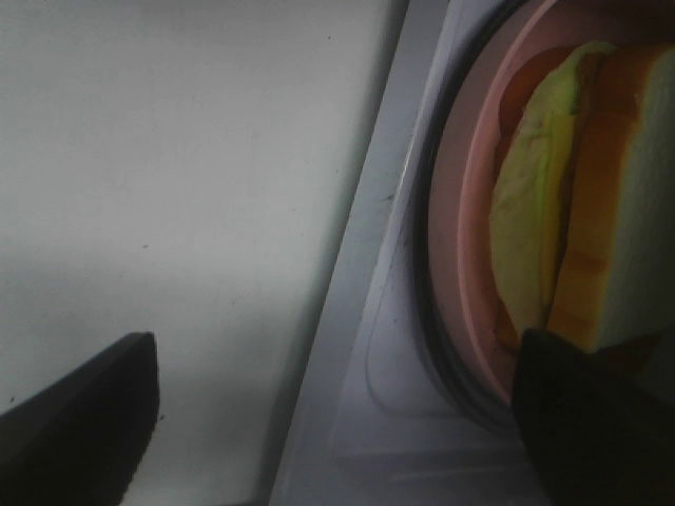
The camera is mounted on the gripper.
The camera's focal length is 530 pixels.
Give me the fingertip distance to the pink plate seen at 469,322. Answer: About 4.2 inches.
